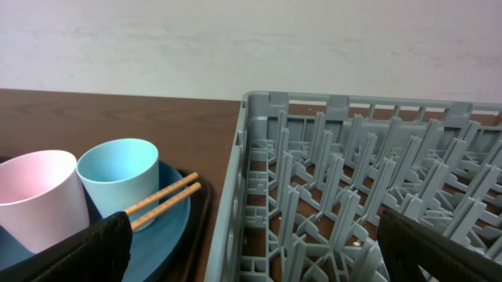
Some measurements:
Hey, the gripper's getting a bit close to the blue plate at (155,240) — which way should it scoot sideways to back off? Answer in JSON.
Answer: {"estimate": "right"}
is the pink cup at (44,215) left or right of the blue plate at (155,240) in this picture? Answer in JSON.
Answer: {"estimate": "left"}
